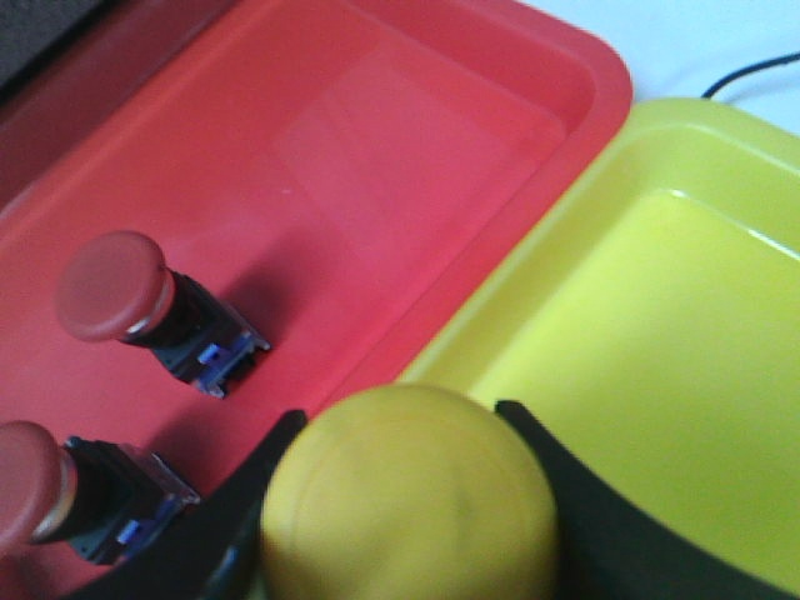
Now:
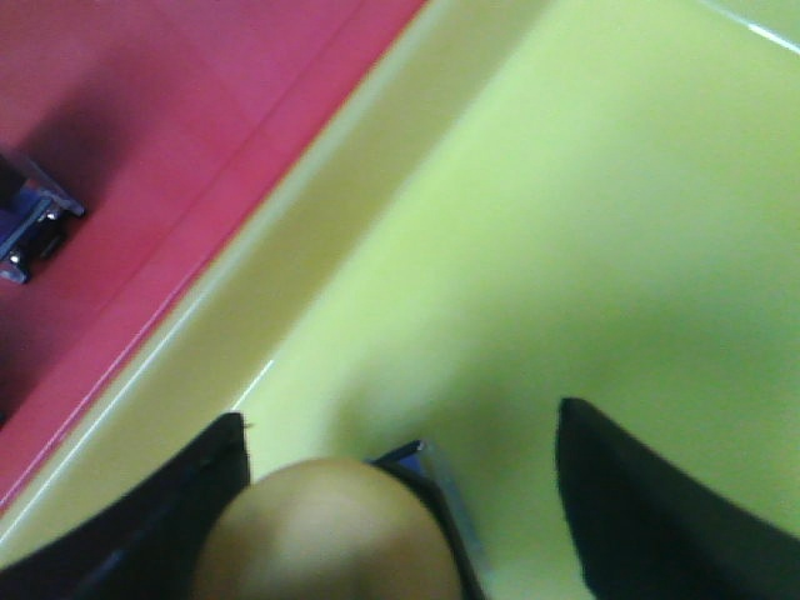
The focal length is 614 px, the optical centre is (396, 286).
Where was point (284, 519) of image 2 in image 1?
moved
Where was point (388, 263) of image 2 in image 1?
hidden
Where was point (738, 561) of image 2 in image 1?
on the gripper
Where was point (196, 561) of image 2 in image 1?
on the gripper
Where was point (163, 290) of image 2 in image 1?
hidden
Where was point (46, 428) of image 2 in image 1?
hidden
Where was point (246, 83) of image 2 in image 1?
[386, 264]
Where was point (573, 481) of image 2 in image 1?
on the gripper
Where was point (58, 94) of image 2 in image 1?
[250, 263]
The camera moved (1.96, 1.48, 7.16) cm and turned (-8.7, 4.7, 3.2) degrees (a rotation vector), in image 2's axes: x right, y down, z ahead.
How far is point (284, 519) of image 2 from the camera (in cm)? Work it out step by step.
Same point in image 1: it moved, so can't triangulate
Depth by eye ~ 8.4 cm
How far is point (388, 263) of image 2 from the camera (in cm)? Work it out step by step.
Same point in image 1: hidden, so can't triangulate
Depth by eye ~ 17.2 cm
